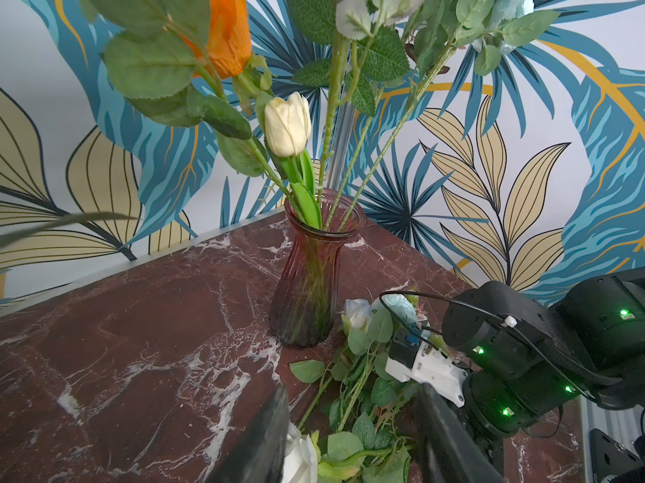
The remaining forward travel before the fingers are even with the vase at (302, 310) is 0.231 m.
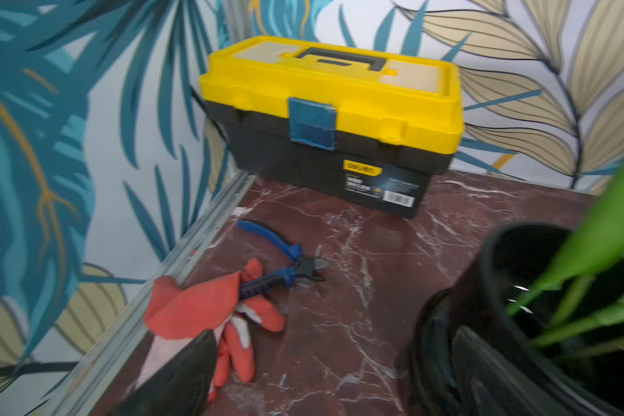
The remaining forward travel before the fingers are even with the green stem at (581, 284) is 0.031 m.
